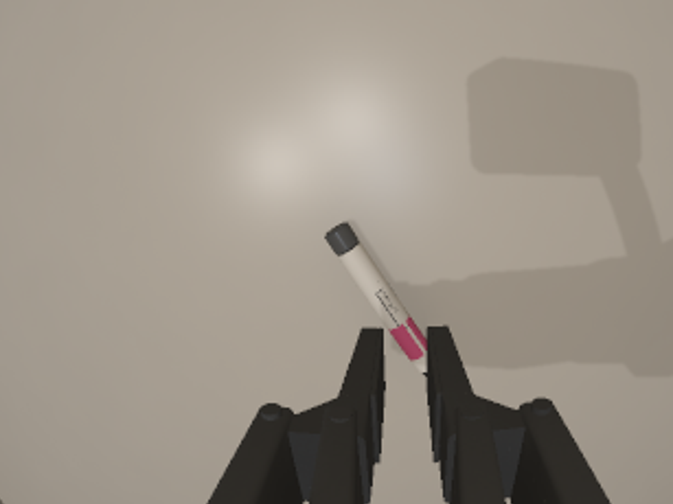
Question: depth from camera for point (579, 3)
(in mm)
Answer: 117 mm

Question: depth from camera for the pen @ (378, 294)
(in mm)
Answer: 151 mm

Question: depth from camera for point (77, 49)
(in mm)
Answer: 151 mm

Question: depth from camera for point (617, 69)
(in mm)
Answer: 123 mm

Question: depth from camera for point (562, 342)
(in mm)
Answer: 158 mm

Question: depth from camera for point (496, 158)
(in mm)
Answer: 141 mm

